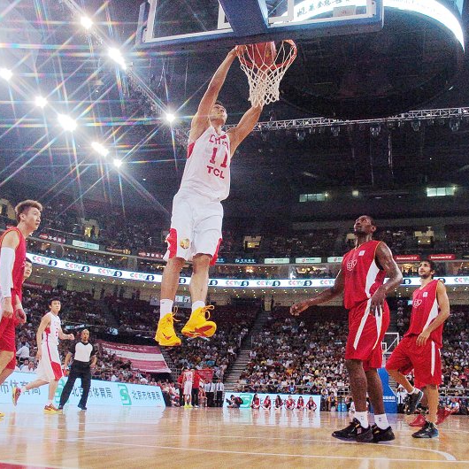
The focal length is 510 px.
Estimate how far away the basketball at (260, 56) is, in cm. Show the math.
Endpoints: (245, 53), (276, 53)
Real span ≈ 30.6 cm
Span in the image = 276 - 245 = 31 px
Depth = focal length * real span / span in the image = 510 * 30.6 / 31 = 503.4 cm
